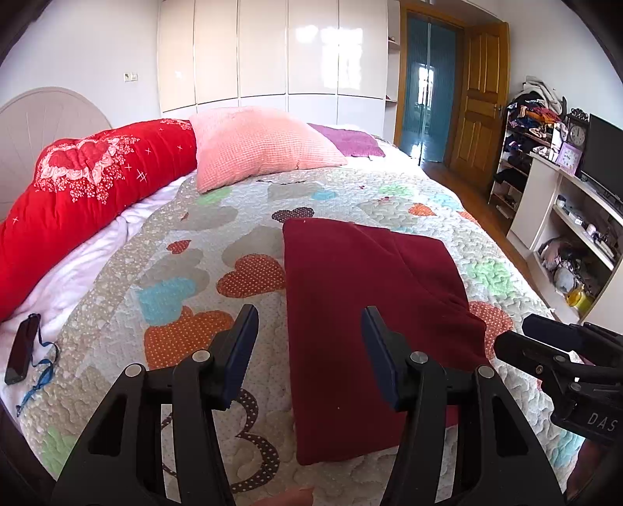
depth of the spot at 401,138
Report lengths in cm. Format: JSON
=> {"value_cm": 255.5}
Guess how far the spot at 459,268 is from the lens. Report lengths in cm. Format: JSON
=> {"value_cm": 31.5}
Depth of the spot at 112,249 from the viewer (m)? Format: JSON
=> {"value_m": 0.364}
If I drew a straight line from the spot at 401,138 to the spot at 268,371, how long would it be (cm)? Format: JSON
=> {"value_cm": 305.0}
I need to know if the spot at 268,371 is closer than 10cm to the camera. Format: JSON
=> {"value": false}
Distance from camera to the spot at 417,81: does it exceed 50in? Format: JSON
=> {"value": true}
